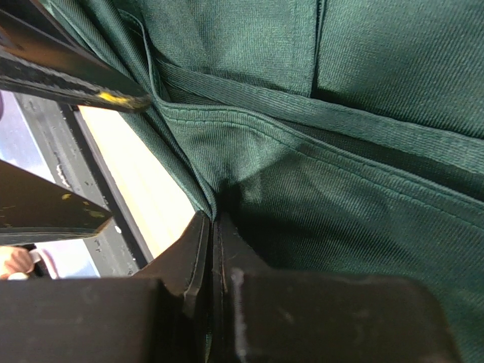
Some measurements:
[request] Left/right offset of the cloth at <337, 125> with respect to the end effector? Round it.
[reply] Right 4 cm.
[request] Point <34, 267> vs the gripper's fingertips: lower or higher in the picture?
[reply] Lower.
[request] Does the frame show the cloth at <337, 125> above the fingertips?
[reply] Yes.
